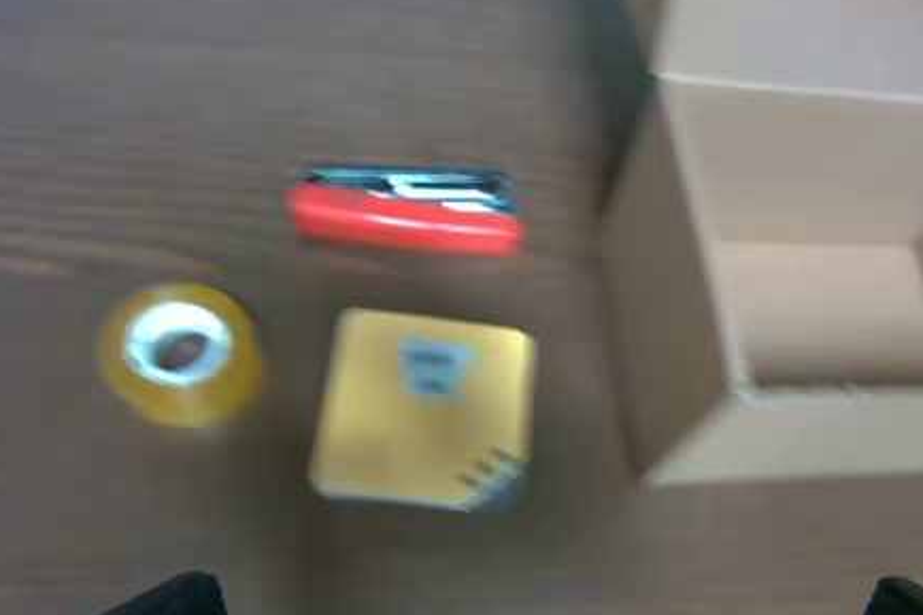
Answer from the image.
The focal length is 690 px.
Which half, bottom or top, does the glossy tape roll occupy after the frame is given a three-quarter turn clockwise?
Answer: Bottom
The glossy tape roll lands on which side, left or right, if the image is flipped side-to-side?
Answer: Right
